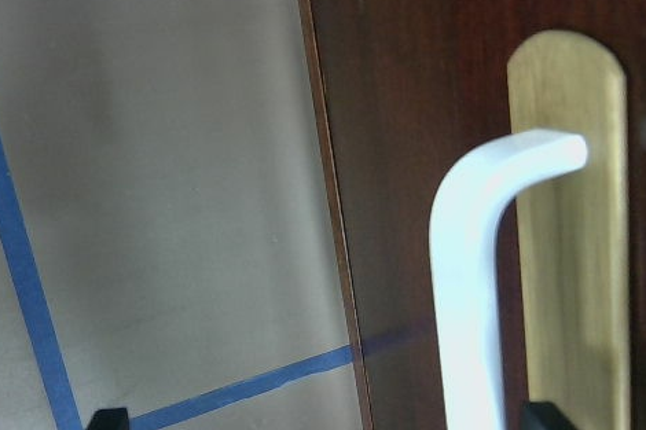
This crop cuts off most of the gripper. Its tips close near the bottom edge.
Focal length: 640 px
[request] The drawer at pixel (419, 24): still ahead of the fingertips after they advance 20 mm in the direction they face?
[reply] yes
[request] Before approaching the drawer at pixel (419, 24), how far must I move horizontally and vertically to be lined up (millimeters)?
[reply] right by 31 mm; up by 103 mm
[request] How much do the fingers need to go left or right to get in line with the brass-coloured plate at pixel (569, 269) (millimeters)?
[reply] right by 54 mm
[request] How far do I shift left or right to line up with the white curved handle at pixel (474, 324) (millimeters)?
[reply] right by 30 mm
